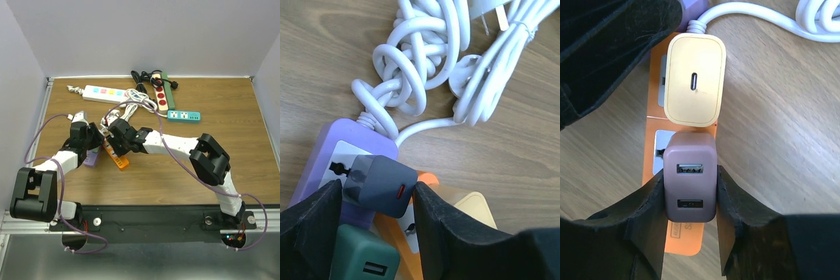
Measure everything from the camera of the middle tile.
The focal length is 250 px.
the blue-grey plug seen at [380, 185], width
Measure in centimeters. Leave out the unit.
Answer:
4
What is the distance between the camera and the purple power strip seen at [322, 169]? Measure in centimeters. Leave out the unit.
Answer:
15
